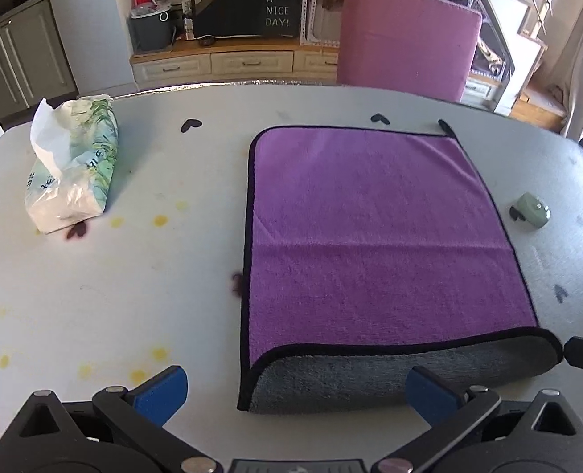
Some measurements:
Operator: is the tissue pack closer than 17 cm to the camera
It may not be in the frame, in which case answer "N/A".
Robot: Nope
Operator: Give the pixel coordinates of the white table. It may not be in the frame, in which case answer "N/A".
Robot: (74,287)
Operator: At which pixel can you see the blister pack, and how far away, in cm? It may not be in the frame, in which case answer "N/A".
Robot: N/A
